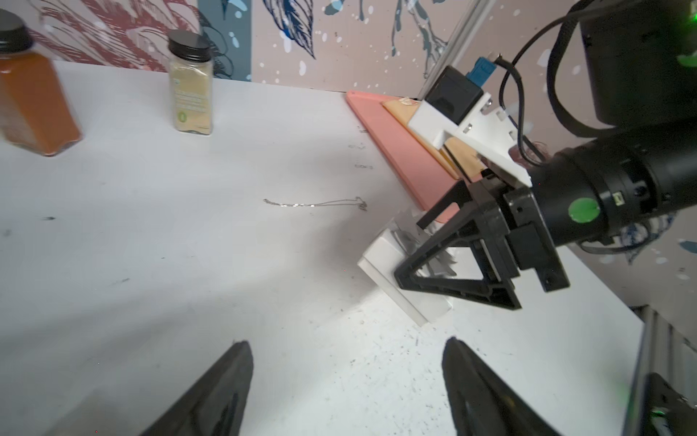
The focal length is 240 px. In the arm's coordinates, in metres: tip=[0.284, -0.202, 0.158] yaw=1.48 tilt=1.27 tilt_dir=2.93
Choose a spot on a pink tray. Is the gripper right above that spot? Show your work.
Pink tray: at (427, 180)
Going straight down, the gripper lands at: (279, 412)
Gap right in the picture ≈ 0.223 m
Gap up in the picture ≈ 0.355 m
Picture right, in the arm's axes = (cos(yaw), sin(yaw)) = (cos(1.48), sin(1.48)) = (0.091, 0.996)
Picture up, in the arm's axes = (-sin(yaw), cos(yaw)) = (-0.996, 0.091)
Move = gap right × picture right + gap up × picture up = 0.223 × (0.091, 0.996) + 0.355 × (-0.996, 0.091) = (-0.333, 0.254) m
New position = tip + move = (0.284, -0.202) + (-0.333, 0.254) = (-0.049, 0.052) m
Distance to move = √((-0.333)² + 0.254²) = 0.419 m
Lined up (within 0.02 m)? 0.419 ≥ 0.02, so no
